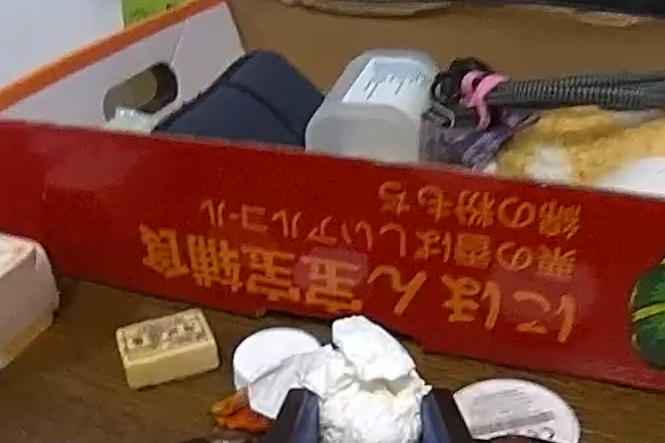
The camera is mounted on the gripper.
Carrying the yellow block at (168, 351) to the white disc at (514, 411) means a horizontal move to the right in the frame.
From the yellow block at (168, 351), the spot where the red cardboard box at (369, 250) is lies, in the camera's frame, 6cm to the right, 3cm up and 0cm back.
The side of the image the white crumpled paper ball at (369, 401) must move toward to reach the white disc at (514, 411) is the right.
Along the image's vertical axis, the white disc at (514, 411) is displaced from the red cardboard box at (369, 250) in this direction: down.
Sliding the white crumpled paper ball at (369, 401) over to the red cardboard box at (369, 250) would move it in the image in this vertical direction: up.
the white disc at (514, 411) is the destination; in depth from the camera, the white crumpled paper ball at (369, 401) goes farther
